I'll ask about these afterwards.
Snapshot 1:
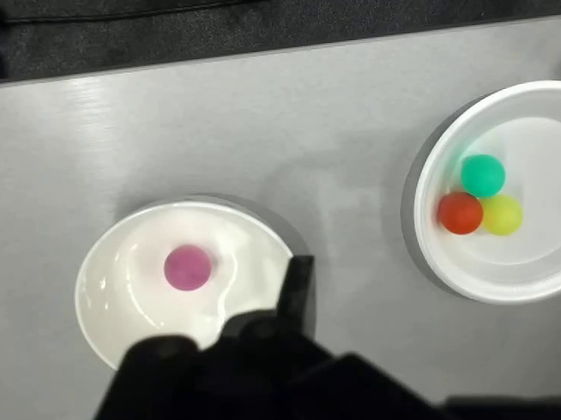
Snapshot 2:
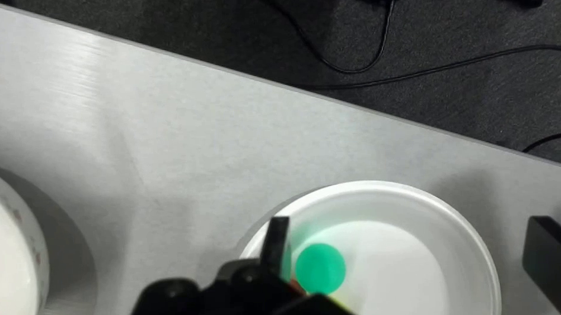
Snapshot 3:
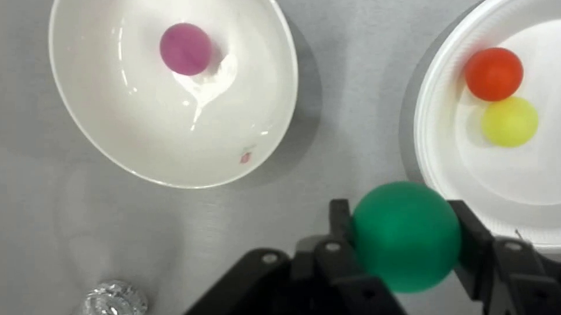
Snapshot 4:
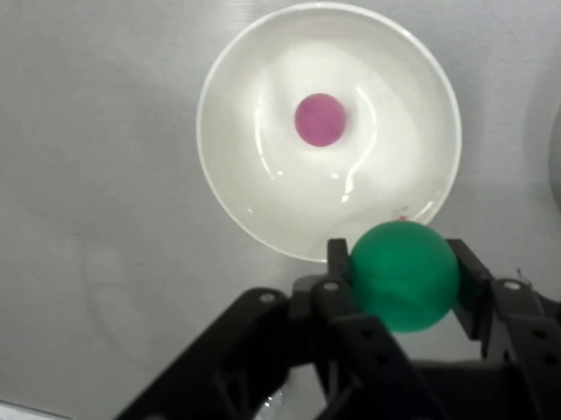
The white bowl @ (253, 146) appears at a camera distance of 34.2 centimeters.
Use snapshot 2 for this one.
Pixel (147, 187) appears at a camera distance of 34.5 centimeters.
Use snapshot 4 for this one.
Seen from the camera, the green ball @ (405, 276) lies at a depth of 13.9 centimeters.
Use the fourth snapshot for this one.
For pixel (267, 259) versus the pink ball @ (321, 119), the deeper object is pixel (267, 259).
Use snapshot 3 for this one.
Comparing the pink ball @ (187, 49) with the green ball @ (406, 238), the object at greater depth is the pink ball.
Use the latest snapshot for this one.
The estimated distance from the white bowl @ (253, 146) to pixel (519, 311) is 26.1 centimeters.
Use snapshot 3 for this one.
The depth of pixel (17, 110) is 43.1 centimeters.
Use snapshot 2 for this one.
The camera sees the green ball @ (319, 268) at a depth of 32.9 centimeters.
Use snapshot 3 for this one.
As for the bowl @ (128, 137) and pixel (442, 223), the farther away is the bowl @ (128, 137).
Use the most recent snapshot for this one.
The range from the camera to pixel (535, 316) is 10.0 centimeters.
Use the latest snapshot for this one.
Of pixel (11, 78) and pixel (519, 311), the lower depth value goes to pixel (519, 311).
